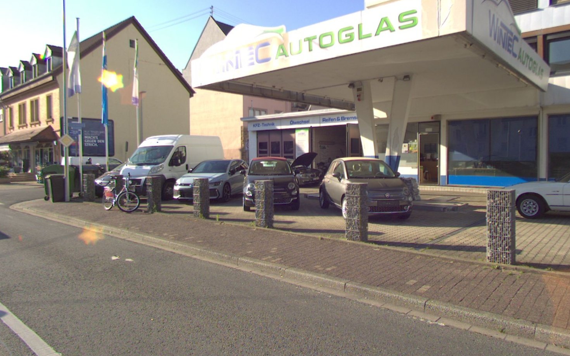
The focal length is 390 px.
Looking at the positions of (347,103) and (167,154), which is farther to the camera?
(347,103)

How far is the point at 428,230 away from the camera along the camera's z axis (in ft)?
25.9

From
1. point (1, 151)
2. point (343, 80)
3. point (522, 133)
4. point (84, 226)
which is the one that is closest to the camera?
point (84, 226)

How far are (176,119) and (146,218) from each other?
2674cm

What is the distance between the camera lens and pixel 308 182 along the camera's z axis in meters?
20.0

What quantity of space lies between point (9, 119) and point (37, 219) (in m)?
32.4

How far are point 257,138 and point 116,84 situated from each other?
554 inches

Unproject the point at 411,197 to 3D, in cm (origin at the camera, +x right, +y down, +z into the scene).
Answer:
(293, 43, 890)

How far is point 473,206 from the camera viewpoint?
11.7 metres

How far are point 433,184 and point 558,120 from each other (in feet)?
23.5

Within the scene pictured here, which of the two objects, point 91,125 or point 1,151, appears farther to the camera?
point 1,151

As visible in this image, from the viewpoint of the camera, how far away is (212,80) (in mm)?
11048

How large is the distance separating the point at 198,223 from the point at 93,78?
25777 mm

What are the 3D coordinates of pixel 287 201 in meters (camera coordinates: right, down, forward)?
(0.07, 0.62, 10.69)

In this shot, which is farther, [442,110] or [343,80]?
[442,110]

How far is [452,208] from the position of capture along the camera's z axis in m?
10.7

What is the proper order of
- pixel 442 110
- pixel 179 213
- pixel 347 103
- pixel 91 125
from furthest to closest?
pixel 91 125, pixel 347 103, pixel 442 110, pixel 179 213

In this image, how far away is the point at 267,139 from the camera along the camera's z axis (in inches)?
984

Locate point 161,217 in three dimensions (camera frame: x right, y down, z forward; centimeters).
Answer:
(-332, 103, 1056)

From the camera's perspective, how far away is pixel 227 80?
10741 millimetres

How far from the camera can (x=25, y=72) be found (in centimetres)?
3390

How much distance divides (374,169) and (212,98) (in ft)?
123

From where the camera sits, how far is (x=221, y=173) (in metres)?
13.3
